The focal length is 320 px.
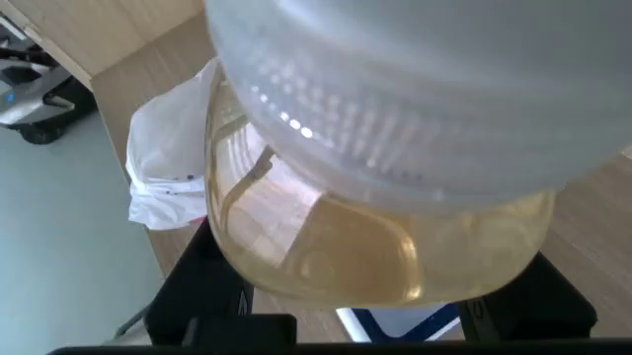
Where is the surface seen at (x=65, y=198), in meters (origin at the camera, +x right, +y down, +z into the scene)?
(-1.053, 0.097, 1.359)

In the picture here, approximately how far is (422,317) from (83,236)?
1.399 meters

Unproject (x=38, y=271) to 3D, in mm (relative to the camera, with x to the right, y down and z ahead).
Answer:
(-1036, 361, 1203)

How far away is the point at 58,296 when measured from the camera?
1147 mm

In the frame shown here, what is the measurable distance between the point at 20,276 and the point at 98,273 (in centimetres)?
30.9

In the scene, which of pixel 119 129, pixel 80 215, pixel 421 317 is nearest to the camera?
pixel 421 317

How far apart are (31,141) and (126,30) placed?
1.372 metres

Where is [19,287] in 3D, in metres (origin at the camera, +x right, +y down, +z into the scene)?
(-1.082, 0.411, 1.178)

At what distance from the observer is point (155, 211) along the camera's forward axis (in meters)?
0.330

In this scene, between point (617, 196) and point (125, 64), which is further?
point (125, 64)

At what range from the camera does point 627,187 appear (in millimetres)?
297

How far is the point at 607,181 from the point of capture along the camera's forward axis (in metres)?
0.310

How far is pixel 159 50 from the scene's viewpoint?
1.826 feet

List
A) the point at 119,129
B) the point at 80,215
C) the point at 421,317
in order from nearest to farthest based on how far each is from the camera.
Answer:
the point at 421,317
the point at 119,129
the point at 80,215

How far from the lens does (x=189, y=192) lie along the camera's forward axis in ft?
1.053

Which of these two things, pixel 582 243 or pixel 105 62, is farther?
pixel 105 62

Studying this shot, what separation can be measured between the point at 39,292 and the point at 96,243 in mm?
239

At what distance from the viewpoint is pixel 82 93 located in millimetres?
1486

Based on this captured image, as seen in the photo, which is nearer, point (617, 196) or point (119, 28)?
point (617, 196)

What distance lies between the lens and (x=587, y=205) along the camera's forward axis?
30.9cm

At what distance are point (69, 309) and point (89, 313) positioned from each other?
3.16 inches

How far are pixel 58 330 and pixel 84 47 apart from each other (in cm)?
104.3

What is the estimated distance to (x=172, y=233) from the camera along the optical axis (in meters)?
0.366
